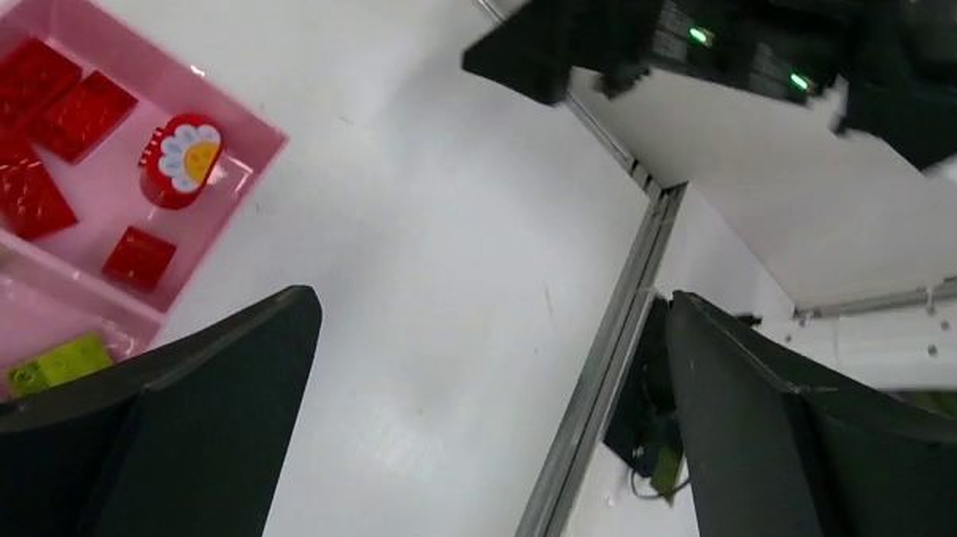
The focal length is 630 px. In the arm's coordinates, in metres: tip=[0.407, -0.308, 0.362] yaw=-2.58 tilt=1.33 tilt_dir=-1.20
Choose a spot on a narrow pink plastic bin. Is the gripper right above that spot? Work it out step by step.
Narrow pink plastic bin: pixel (58, 299)
Going straight down, the gripper lands at: (176, 417)
Gap right in the picture: about -0.081 m
Gap up in the picture: about 0.063 m
Picture right, in the arm's axes = (cos(yaw), sin(yaw)) = (cos(-2.58), sin(-2.58)) = (-0.846, -0.533)
Picture up, in the arm's axes = (-sin(yaw), cos(yaw)) = (0.533, -0.846)
Move = gap right * picture right + gap up * picture up = -0.081 * (-0.846, -0.533) + 0.063 * (0.533, -0.846) = (0.102, -0.010) m
New position = tip + move = (0.407, -0.308) + (0.102, -0.010) = (0.509, -0.318) m
Length of the move = sqrt(0.102^2 + (-0.010)^2) = 0.102 m
Lined up (within 0.02 m)? 0.102 >= 0.02, so no
